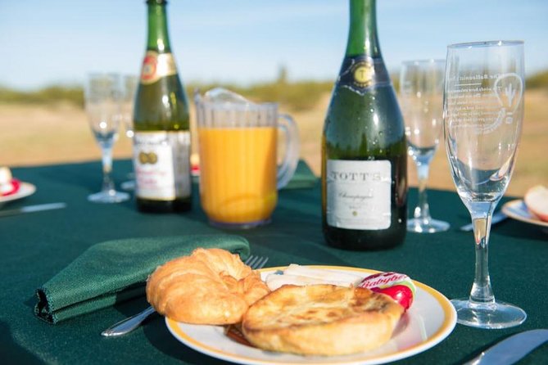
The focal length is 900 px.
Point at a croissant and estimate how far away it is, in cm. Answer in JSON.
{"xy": [204, 287], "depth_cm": 61.3}
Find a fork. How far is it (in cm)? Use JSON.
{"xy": [150, 310], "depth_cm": 65.6}
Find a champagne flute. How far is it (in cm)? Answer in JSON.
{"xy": [482, 154], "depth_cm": 65.3}
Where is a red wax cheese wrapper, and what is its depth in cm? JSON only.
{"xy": [391, 286], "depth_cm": 63.6}
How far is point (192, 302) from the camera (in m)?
0.598
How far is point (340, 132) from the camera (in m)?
0.943
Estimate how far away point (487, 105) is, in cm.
64.2
